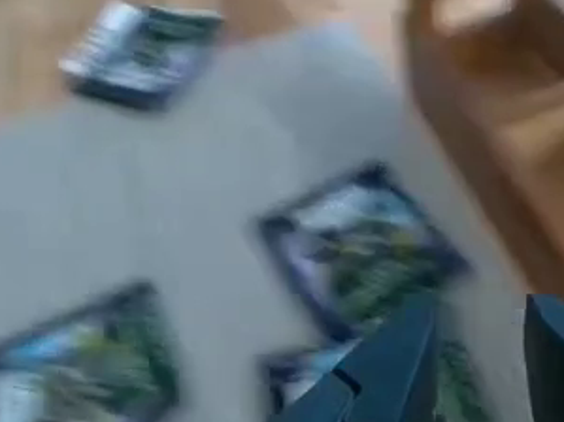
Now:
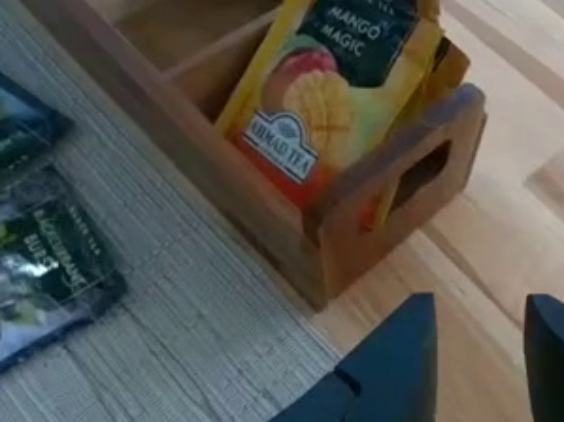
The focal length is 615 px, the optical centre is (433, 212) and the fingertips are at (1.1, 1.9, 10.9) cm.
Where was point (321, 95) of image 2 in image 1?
out of view
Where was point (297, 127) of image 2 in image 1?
out of view
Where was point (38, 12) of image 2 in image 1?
[455, 154]
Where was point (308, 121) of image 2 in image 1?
out of view
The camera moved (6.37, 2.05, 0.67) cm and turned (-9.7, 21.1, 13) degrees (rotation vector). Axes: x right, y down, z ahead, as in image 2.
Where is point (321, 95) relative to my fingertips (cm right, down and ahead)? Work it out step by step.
In image 1: out of view, so can't triangulate
Depth by eye: about 20.0 cm
Right of the camera = (x - centre x) * depth / focal length = (321 - 433) * 20.0 / 615 = -3.6 cm
Down from the camera = (y - centre y) * depth / focal length = (95 - 212) * 20.0 / 615 = -3.8 cm
From the fingertips = (right, down, depth) - fingertips = (-3.6, -3.8, 20.0) - (1.1, 1.9, 10.9) = (-4.7, -5.7, 9.1) cm
Is that point where the fingertips would close? no
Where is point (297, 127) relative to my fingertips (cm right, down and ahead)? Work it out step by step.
In image 1: out of view, so can't triangulate
Depth by eye: about 20.1 cm
Right of the camera = (x - centre x) * depth / focal length = (297 - 433) * 20.1 / 615 = -4.4 cm
Down from the camera = (y - centre y) * depth / focal length = (127 - 212) * 20.1 / 615 = -2.8 cm
From the fingertips = (right, down, depth) - fingertips = (-4.4, -2.8, 20.1) - (1.1, 1.9, 10.9) = (-5.5, -4.7, 9.2) cm
Is that point where the fingertips would close? no
